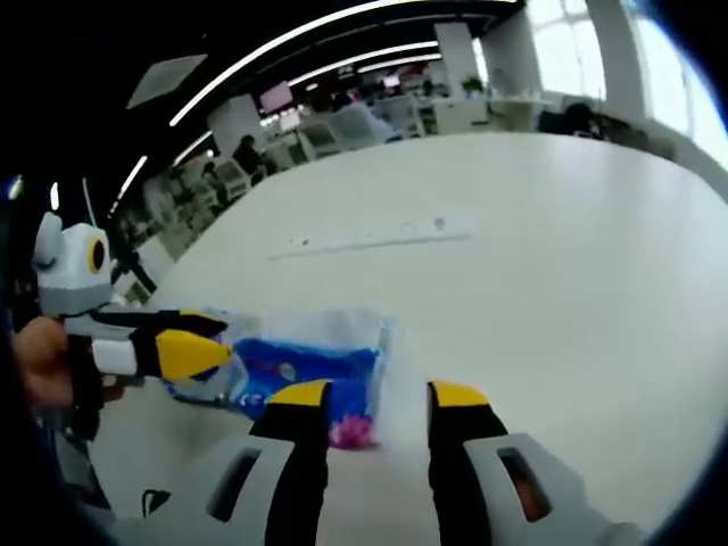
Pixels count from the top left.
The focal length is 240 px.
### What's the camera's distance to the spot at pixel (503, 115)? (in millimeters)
Seen from the camera, the spot at pixel (503, 115) lies at a depth of 2650 millimeters.

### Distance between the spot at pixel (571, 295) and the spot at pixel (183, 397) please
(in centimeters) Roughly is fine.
The 3D distance between the spot at pixel (571, 295) and the spot at pixel (183, 397) comes to 43 centimeters.

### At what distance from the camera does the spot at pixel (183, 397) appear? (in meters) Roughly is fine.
The depth of the spot at pixel (183, 397) is 0.19 meters.

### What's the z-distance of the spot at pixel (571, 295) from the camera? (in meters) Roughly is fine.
The depth of the spot at pixel (571, 295) is 0.17 meters.

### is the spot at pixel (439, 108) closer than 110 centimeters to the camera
Nope

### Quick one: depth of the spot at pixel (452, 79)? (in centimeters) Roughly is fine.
The z-distance from the camera to the spot at pixel (452, 79) is 356 centimeters.

